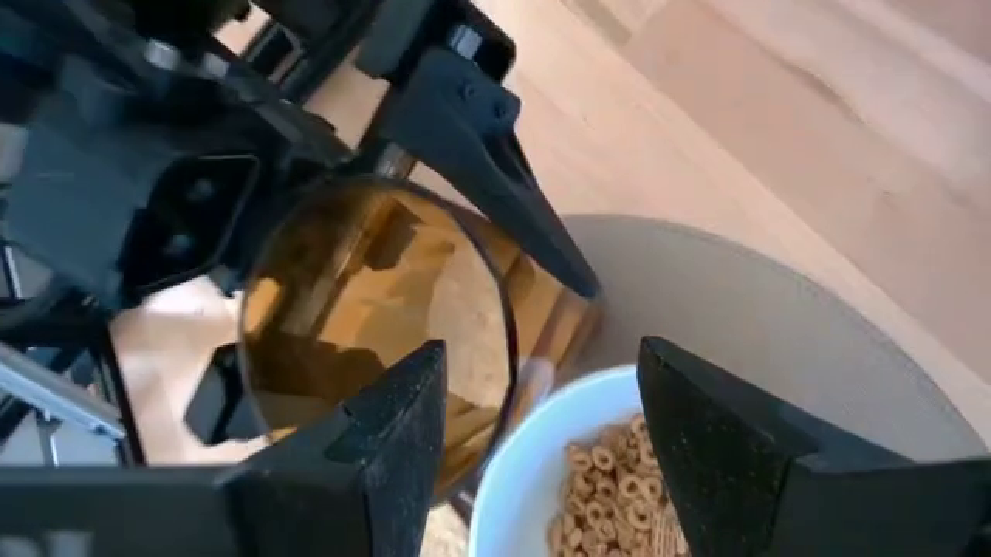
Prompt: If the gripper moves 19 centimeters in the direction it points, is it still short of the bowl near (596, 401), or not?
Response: No.

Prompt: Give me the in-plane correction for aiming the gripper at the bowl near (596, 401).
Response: Right 3.3 centimeters; down 6.9 centimeters.

